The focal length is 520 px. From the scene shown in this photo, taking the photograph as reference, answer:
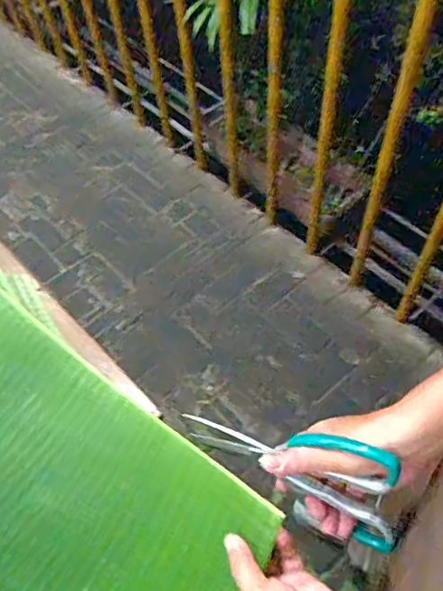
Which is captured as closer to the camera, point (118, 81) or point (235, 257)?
point (235, 257)

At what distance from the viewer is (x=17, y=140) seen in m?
1.988

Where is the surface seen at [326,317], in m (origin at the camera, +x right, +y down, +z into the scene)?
(0.320, 0.068, 1.577)

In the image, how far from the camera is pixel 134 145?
6.594 ft

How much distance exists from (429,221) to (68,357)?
1322mm

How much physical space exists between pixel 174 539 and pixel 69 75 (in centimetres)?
215.8

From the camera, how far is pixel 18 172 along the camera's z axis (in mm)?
1938

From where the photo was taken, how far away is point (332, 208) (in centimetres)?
167.0

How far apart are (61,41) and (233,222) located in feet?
3.681

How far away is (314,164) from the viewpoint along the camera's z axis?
1619 mm

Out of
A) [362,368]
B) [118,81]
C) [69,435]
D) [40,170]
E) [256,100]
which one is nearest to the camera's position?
[69,435]

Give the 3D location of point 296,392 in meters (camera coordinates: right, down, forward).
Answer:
(0.210, 0.274, 1.456)

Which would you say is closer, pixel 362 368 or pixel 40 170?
pixel 362 368

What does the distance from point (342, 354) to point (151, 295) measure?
631mm

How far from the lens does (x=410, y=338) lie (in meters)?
1.560

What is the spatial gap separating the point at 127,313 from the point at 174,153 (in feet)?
2.406

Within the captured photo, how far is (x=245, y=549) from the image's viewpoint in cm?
41.8

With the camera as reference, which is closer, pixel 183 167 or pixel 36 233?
pixel 36 233

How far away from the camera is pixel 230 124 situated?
1783 millimetres

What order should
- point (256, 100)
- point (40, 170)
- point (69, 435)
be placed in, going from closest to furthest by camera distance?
point (69, 435)
point (256, 100)
point (40, 170)

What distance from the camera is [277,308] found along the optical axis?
1597mm

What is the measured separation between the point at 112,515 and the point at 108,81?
2.008 meters

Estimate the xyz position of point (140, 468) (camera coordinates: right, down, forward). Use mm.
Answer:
(-90, 193, 577)
